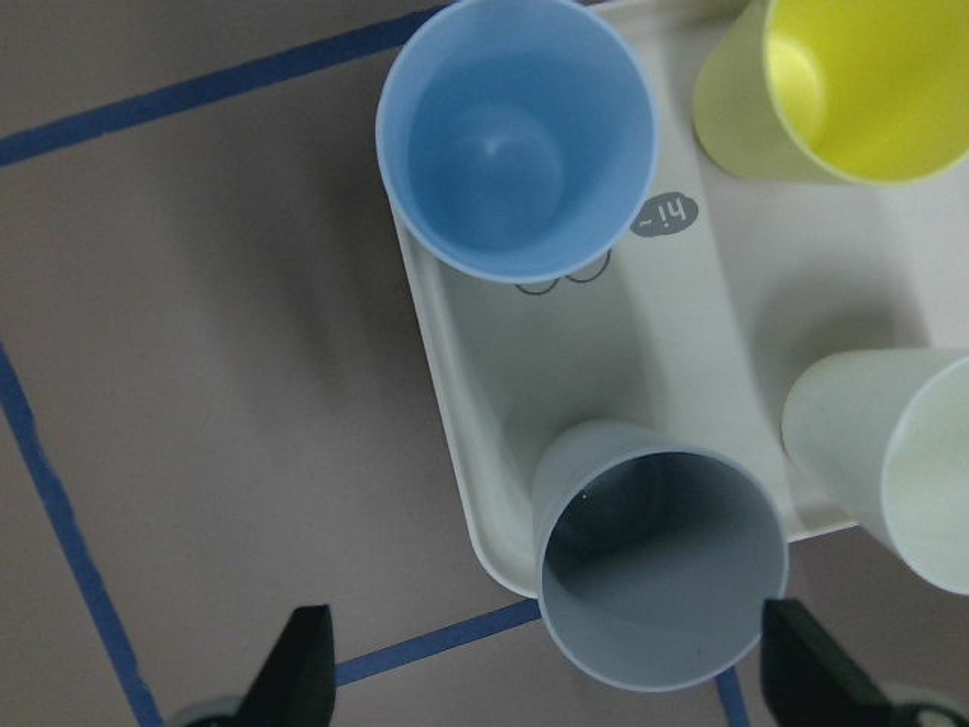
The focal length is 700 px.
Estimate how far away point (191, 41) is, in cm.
25.6
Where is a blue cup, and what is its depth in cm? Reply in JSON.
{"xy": [517, 117], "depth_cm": 25.6}
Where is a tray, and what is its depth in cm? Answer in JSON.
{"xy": [738, 280], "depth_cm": 28.5}
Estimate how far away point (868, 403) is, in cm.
22.7
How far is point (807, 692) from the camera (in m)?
0.124
